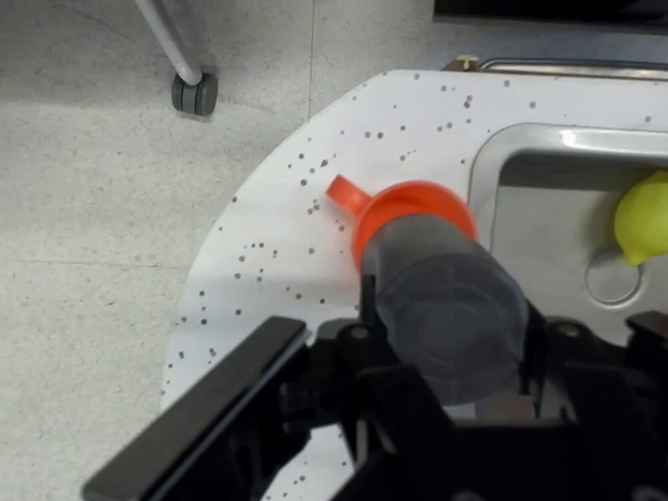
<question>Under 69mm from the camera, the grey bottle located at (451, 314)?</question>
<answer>No</answer>
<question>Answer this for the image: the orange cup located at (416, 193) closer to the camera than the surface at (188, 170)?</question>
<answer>Yes</answer>
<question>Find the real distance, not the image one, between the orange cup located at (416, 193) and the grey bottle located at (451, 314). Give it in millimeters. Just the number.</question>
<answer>99</answer>
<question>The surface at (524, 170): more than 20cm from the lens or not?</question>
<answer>Yes</answer>
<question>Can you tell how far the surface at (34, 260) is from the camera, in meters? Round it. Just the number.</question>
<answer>0.85</answer>
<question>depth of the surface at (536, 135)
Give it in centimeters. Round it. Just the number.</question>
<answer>26</answer>
